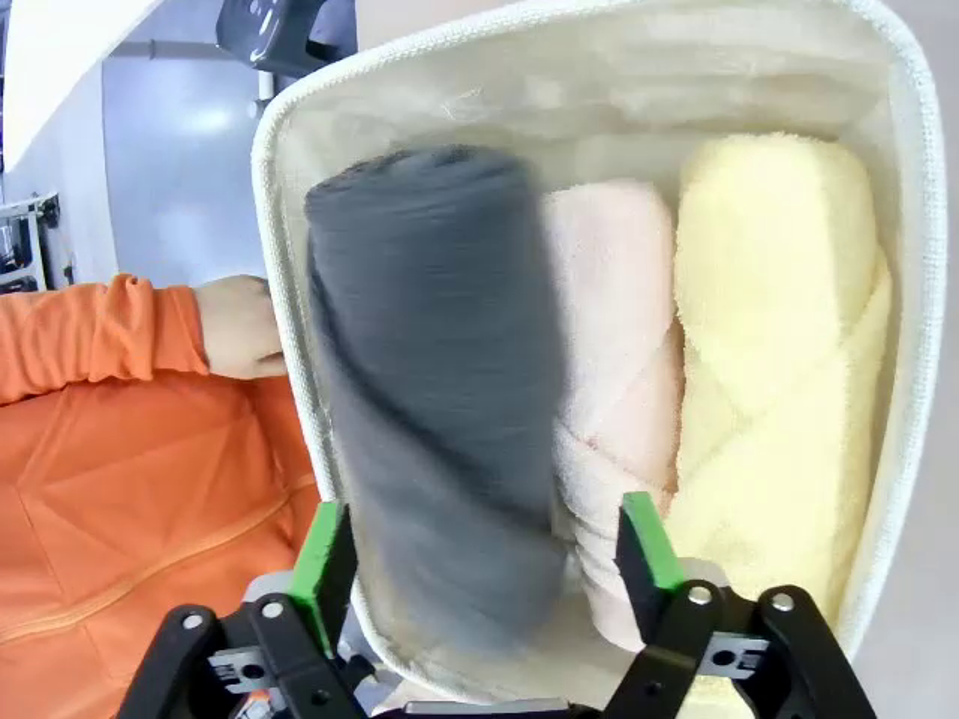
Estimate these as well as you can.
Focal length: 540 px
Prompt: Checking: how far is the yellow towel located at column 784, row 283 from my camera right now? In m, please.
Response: About 0.148 m.

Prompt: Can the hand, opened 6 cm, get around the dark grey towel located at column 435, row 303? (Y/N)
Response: N

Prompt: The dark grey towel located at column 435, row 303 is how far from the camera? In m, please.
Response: Maybe 0.187 m.

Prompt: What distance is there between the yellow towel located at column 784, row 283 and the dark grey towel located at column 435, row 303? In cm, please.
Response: Best guess: 11.6 cm.

